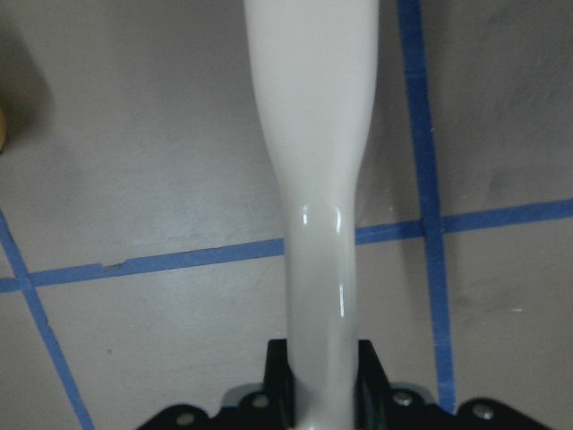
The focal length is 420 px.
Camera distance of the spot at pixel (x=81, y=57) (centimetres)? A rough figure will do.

~21 cm

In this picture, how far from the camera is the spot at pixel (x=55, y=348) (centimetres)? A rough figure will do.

~27 cm

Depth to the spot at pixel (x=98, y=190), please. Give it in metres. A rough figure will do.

~0.23 m

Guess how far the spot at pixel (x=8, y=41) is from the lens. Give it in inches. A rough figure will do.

~8 in

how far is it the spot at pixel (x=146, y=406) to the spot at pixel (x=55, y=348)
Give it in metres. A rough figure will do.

~0.07 m

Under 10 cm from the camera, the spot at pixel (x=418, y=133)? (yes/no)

No

